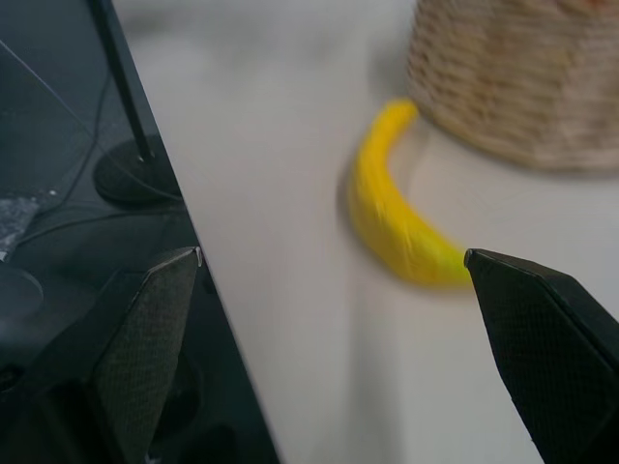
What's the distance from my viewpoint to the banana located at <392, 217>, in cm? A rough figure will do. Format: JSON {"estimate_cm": 18}
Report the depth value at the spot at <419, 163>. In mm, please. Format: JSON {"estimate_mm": 261}
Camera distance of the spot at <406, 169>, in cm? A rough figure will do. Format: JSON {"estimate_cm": 26}
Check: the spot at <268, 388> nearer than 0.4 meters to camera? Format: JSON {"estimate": true}
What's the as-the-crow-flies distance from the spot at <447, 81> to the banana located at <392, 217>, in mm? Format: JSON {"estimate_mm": 128}
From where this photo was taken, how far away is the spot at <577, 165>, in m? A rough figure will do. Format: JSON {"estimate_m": 0.23}
